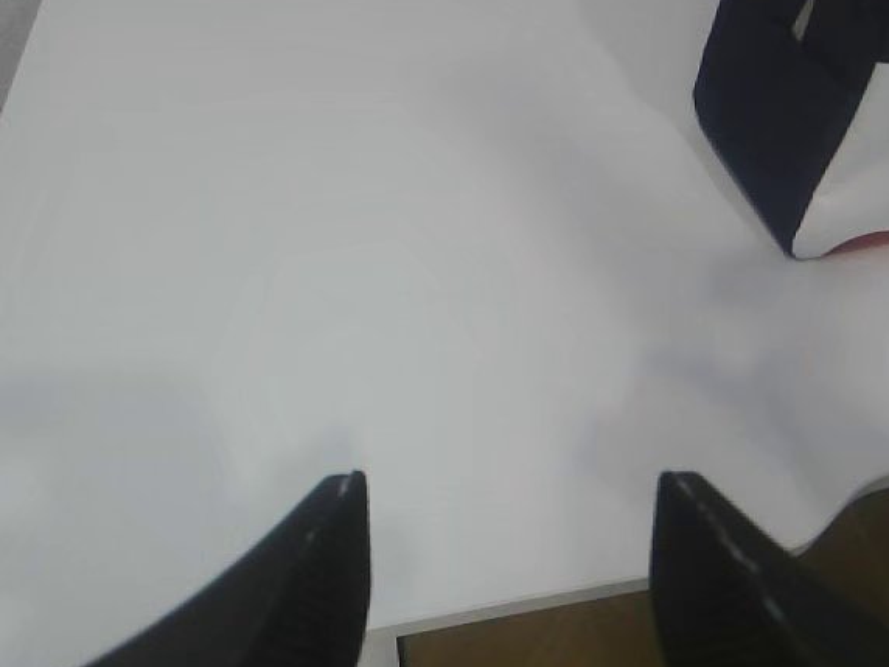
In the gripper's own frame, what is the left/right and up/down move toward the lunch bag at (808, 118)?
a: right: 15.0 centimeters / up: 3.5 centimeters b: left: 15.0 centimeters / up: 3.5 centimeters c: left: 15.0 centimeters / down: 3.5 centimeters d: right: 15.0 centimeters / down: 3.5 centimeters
a

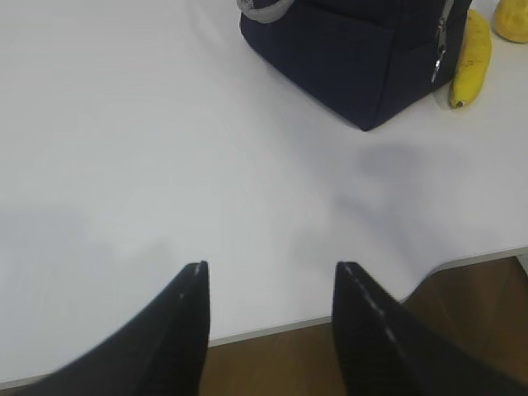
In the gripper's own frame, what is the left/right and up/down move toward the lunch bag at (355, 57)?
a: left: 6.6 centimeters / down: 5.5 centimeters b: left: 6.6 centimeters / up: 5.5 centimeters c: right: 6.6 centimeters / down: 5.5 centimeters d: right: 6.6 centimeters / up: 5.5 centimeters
d

